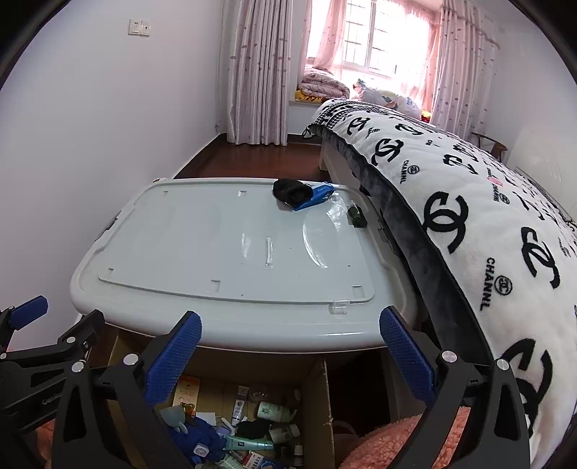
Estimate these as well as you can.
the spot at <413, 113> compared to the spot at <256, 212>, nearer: the spot at <256, 212>
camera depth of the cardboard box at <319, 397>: 28.8 centimeters
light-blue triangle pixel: not in the image
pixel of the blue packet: <317, 195>
